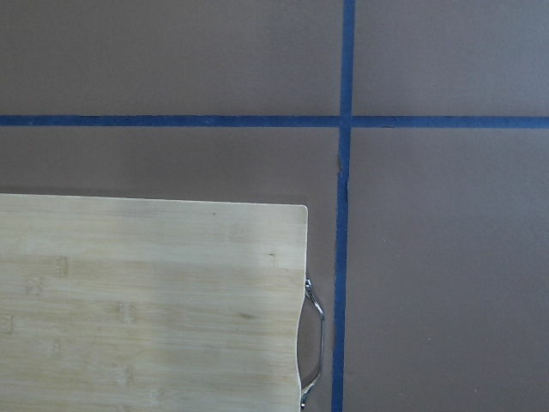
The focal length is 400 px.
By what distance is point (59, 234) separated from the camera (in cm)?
35.5

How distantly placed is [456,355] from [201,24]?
374 mm

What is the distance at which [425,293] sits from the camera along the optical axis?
13.88 inches

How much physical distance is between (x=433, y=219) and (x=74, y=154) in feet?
1.088

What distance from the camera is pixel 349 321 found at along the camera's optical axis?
14.08 inches

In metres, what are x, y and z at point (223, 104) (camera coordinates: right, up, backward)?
(-0.047, 0.090, -0.357)

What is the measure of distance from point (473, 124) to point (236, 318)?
0.876 ft

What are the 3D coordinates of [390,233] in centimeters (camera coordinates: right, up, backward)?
(10.2, -2.6, -35.2)

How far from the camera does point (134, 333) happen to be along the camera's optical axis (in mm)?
354

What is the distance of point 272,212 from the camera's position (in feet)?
1.133

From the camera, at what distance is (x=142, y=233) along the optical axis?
0.351 m

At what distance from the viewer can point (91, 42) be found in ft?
1.189

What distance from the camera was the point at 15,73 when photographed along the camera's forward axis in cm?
36.8

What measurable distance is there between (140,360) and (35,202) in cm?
17.1

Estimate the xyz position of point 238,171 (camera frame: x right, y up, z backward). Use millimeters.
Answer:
(-34, 30, -358)

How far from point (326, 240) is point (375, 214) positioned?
49mm

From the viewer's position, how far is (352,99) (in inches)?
13.74

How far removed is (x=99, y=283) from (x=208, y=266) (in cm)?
10.0
